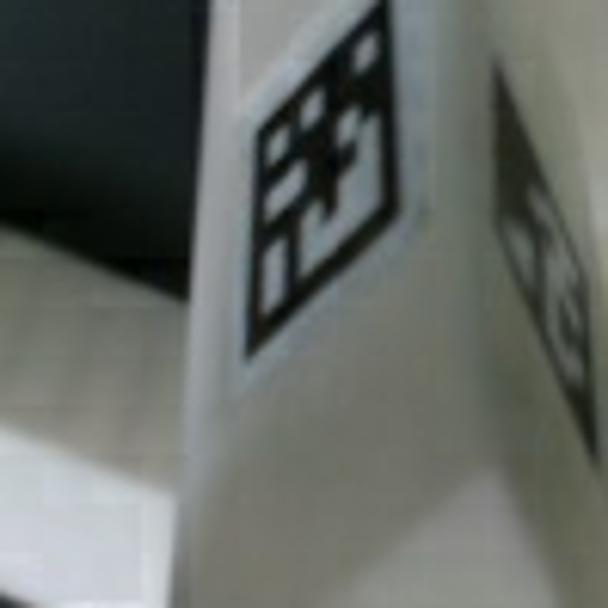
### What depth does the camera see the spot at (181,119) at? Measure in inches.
7

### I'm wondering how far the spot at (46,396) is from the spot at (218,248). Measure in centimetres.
7

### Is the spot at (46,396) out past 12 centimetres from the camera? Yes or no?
Yes

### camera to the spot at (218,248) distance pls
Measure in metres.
0.11

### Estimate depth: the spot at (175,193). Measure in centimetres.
18

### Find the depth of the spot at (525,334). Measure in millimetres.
85

